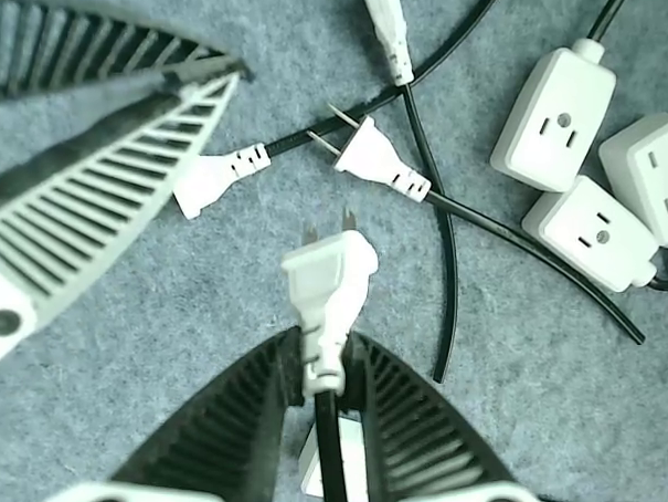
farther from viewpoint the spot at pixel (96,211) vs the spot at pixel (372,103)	the spot at pixel (372,103)
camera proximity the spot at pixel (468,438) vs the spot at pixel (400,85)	the spot at pixel (468,438)
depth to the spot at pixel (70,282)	9.6 cm
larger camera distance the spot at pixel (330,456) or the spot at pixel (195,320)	the spot at pixel (195,320)
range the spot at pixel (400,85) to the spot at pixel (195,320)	12.7 cm
